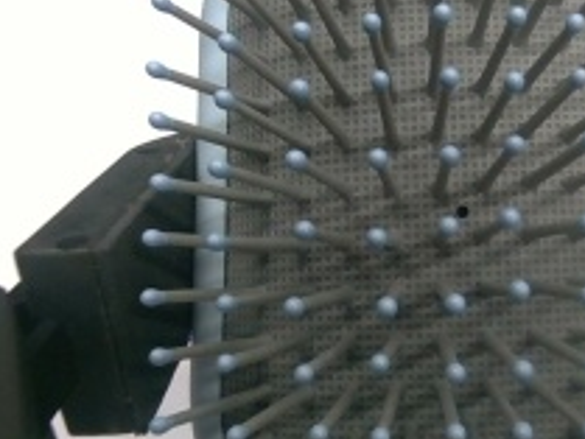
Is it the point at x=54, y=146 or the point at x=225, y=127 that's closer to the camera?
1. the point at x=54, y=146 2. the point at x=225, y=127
2. the point at x=225, y=127
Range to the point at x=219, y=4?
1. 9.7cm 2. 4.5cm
1. 9.7cm
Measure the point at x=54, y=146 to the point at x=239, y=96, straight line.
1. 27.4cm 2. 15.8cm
2. 15.8cm
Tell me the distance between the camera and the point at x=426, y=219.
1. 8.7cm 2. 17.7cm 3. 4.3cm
1. 8.7cm
